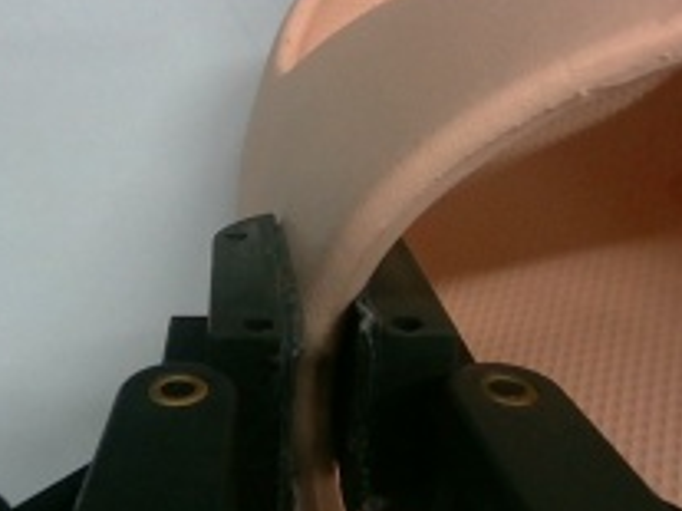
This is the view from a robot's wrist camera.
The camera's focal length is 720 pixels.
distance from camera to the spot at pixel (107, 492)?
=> It's roughly 5.6 cm from the lens.
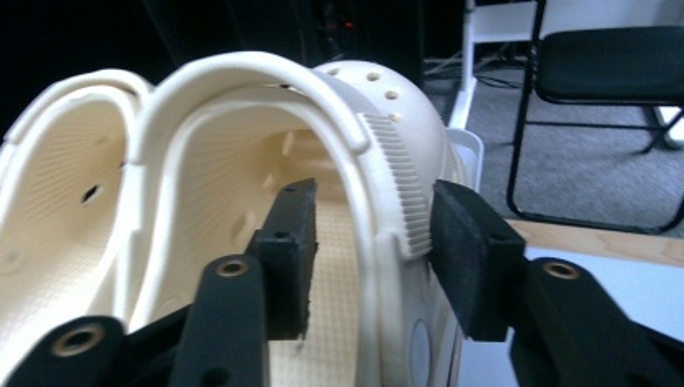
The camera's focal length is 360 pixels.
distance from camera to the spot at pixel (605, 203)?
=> It's roughly 115.3 cm from the lens.
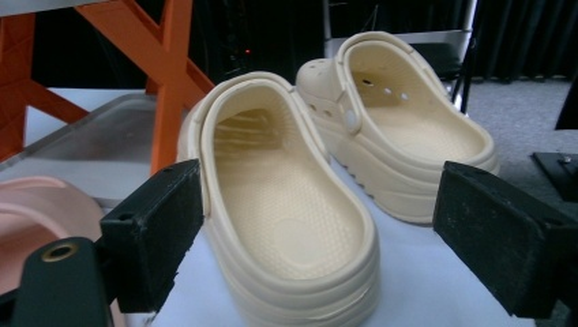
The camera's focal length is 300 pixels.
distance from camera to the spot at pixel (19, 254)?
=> It's roughly 21.9 cm from the lens.
